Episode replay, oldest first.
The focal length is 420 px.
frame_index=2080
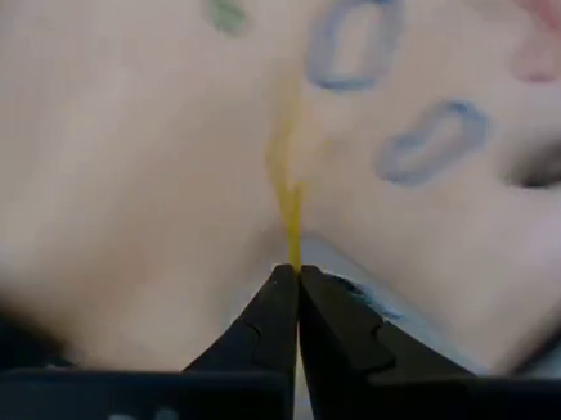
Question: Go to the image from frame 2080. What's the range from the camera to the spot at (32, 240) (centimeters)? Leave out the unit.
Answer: 31.3

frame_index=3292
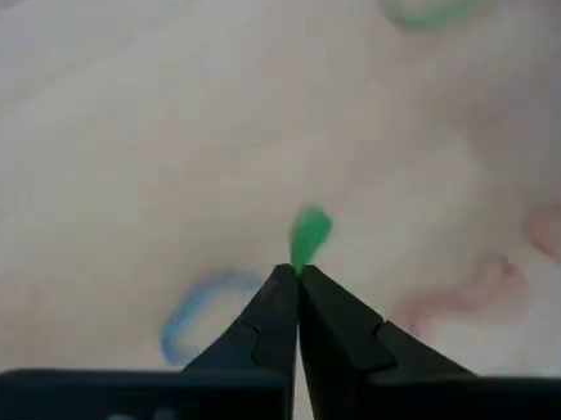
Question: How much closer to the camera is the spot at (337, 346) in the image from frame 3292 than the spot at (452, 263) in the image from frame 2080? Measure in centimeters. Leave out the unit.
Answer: 26.2

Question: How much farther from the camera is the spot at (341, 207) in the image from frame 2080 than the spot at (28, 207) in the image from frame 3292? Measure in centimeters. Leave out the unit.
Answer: 10.6

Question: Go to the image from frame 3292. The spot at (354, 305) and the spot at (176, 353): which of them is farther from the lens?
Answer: spot at (176, 353)

